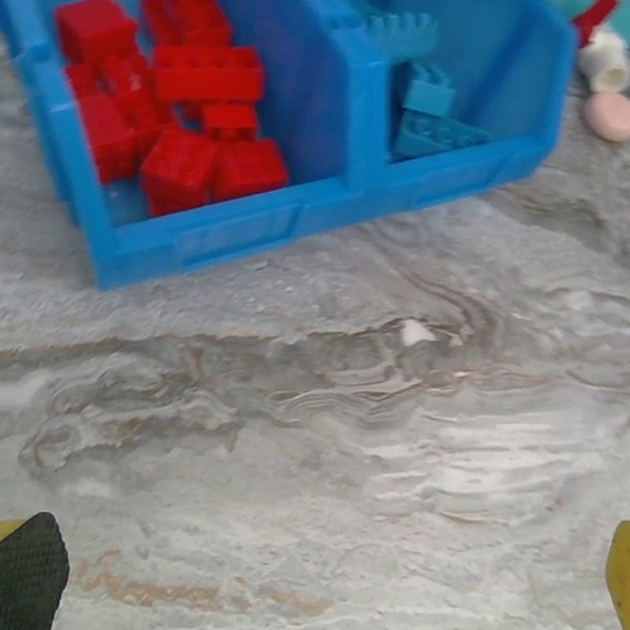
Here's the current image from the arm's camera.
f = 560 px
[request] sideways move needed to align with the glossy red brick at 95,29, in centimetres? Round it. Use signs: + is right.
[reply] -15
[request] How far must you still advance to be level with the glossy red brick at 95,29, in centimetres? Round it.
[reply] 33
